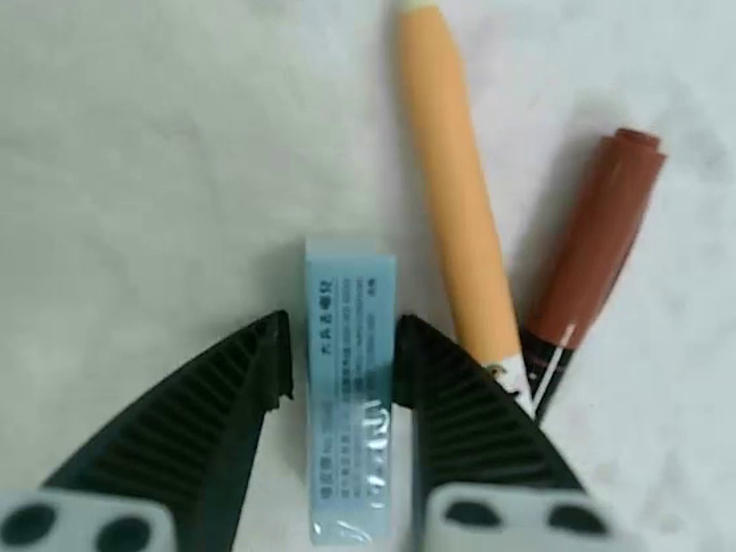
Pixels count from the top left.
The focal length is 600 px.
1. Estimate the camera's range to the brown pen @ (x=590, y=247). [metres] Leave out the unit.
0.129
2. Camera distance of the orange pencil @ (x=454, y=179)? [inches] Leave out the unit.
4.9
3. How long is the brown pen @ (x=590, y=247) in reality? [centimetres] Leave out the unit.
6.3
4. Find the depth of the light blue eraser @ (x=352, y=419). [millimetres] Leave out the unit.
122
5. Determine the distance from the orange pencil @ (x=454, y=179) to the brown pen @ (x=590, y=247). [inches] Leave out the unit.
1.3
